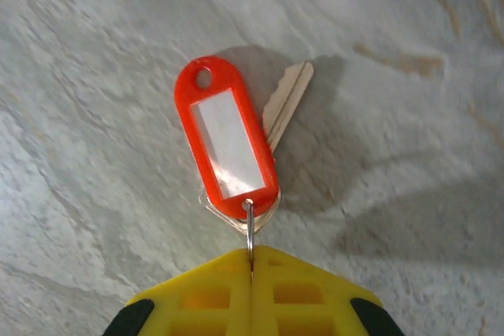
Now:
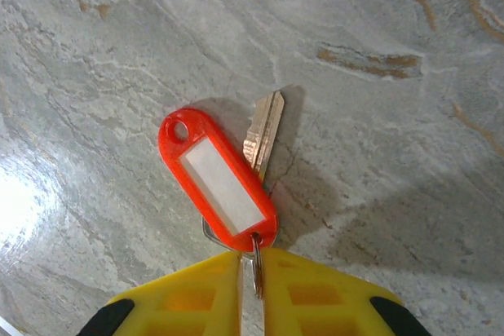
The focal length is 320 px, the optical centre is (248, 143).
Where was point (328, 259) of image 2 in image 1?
[341, 248]
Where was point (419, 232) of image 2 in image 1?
[429, 220]
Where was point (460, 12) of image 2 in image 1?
[479, 24]
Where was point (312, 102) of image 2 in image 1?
[345, 93]
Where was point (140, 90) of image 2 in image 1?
[166, 68]
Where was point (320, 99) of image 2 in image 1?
[351, 91]
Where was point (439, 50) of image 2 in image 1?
[460, 55]
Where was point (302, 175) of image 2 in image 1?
[326, 163]
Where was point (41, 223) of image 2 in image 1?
[15, 210]
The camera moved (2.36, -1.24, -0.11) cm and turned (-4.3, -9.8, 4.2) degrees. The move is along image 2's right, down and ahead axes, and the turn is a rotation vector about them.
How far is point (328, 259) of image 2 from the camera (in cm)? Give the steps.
Match in image 1: (341, 248)
Lens distortion: small
Corrected for the turn = (341, 248) rotated by (4.3, 9.8, -4.2) degrees = (408, 219)
Parallax in x = 408 - 328 = 80 px
Pixels from centre = 408 - 248 = 160 px
Depth = (focal length * move right - pixels from centre * move ahead) / parallax = (320 * 2.36 - 160 * (-0.11)) / 80 = (755.2 - (-17.6)) / 80 = 772.8 / 80 = 9.7 cm
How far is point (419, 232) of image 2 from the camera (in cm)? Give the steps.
Match in image 1: (429, 220)
Lens distortion: small
Corrected for the turn = (429, 220) rotated by (4.3, 9.8, -4.2) degrees = (511, 186)
Parallax in x = 511 - 419 = 92 px
Pixels from centre = 511 - 248 = 263 px
Depth = (focal length * move right - pixels from centre * move ahead) / parallax = (320 * 2.36 - 263 * (-0.11)) / 92 = (755.2 - (-28.93)) / 92 = 784.13 / 92 = 8.5 cm
